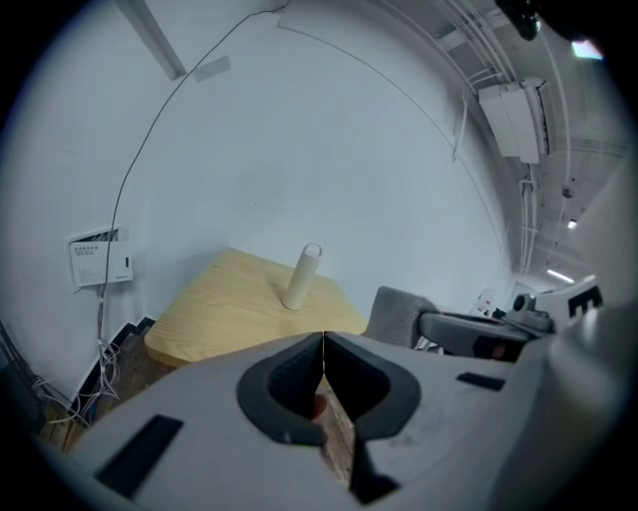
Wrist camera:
> Depth to the spot at pixel 219,351, please.
around 205 mm
> Is distance camera to the spot at pixel 392,249 smaller than 2100 mm? Reply YES or NO.
YES
> Distance from camera to the spot at pixel 375,242: does it exceed 400 mm? Reply YES or NO.
YES
> Depth reading at the spot at pixel 234,252?
around 649 mm
> Between the spot at pixel 426,300 and the spot at pixel 219,351, how far is it?
around 318 mm
> The spot at pixel 426,300 vs the spot at pixel 395,138, which is nearer the lens?
the spot at pixel 426,300
> Compute the norm of the vector from the spot at pixel 395,138 to the spot at pixel 375,242.
around 675 mm
